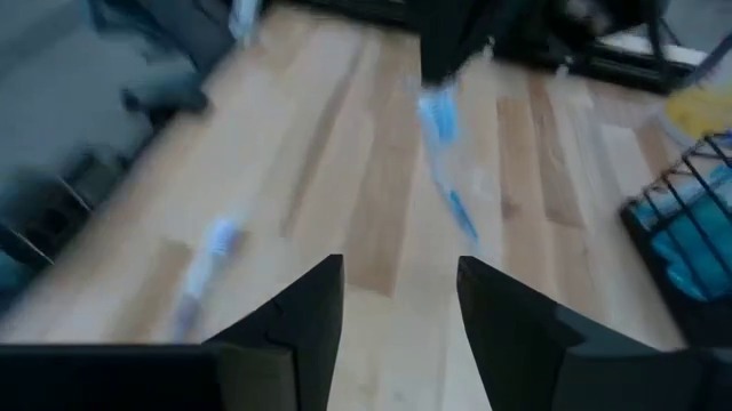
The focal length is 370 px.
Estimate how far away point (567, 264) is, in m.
0.319
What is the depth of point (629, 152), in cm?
43.2
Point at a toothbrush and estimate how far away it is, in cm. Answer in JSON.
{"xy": [212, 256], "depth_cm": 27.3}
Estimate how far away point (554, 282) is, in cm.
30.7
